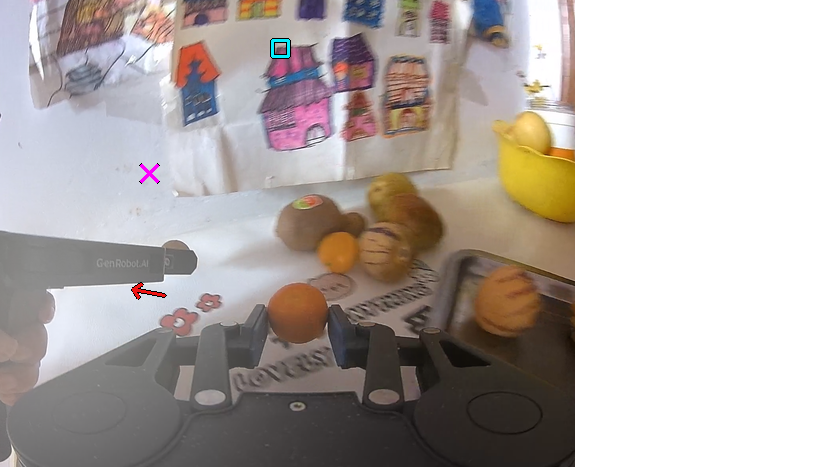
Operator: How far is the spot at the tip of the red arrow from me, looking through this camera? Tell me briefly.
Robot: Somewhere near 24.3cm.
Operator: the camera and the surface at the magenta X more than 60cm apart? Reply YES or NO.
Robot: NO.
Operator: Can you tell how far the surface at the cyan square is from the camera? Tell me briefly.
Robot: Estimated at 24.9cm.
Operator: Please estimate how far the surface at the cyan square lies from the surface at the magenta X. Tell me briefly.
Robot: Straight line: 18.1cm.
